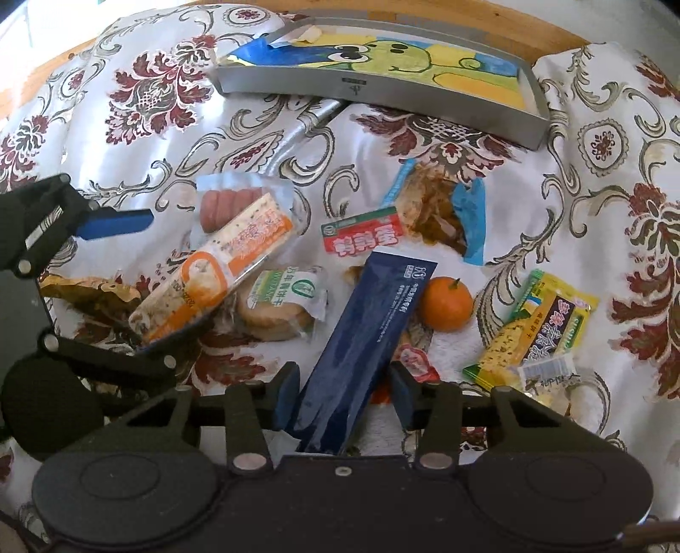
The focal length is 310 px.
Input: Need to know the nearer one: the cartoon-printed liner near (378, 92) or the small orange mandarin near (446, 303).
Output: small orange mandarin
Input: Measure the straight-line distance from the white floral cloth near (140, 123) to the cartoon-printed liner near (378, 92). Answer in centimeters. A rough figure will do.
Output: 27
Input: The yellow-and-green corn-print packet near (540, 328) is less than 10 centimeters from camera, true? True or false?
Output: false
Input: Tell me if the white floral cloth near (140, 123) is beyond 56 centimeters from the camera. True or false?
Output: false
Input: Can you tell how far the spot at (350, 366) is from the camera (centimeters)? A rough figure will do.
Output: 14
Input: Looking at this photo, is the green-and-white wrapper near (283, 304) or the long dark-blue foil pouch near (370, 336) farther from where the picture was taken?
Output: green-and-white wrapper
